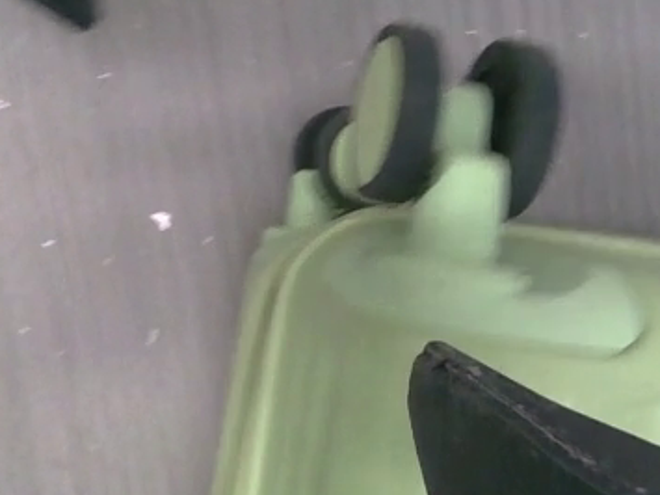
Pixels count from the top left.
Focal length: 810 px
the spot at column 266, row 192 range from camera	44 centimeters.
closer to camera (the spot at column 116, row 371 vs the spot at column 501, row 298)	The spot at column 501, row 298.
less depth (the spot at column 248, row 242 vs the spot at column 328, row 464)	The spot at column 328, row 464.
